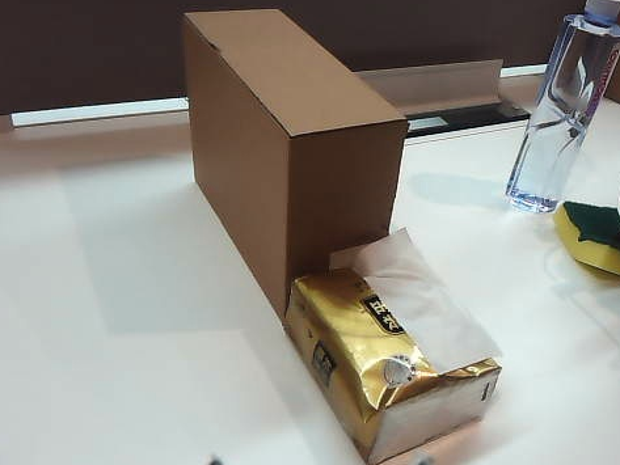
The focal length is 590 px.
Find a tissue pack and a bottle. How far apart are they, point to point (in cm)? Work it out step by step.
Tissue pack: at (391, 356), depth ≈ 38.6 cm
Bottle: at (562, 109), depth ≈ 61.1 cm
Difference across the image ≈ 27.9 cm
Depth difference = 61.1 − 38.6 = 22.5 cm
Straight-line distance = √(difference across the image² + depth difference²) = √(27.9² + 22.5²) = 35.8 cm
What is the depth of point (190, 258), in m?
0.53
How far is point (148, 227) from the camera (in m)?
0.56
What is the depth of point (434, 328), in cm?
41.9
